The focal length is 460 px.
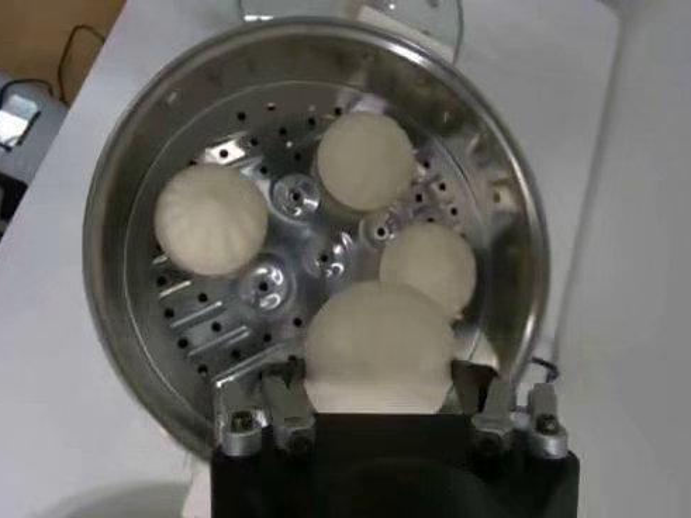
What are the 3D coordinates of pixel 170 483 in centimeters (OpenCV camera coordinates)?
(-16.5, 21.2, 43.7)

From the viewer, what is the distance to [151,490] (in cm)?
43.2

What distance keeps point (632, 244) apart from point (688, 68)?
0.218m

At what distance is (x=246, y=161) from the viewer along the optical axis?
0.357 meters

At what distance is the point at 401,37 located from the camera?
0.318 meters

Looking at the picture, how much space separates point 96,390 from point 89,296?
0.233 meters

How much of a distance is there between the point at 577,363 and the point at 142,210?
19.28 inches

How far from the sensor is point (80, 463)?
423mm

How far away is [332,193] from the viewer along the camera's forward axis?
1.164ft

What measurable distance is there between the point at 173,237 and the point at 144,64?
292mm

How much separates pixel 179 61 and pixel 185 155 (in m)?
0.078

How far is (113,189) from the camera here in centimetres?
27.5

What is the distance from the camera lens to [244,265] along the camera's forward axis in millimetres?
325

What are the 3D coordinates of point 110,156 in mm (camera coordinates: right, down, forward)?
(-136, -59, 269)

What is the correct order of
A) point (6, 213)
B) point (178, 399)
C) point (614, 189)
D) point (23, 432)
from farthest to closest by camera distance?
1. point (6, 213)
2. point (614, 189)
3. point (23, 432)
4. point (178, 399)

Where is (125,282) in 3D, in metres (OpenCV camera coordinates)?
(-0.146, 0.015, 0.308)

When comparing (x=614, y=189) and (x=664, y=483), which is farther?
(x=614, y=189)

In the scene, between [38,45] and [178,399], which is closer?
[178,399]

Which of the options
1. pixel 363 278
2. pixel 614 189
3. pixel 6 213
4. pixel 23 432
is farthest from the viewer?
pixel 6 213

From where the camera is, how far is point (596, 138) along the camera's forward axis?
0.622m

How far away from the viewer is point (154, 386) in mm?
283

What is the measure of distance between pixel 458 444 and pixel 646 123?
57.5cm

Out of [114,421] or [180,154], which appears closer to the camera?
[180,154]
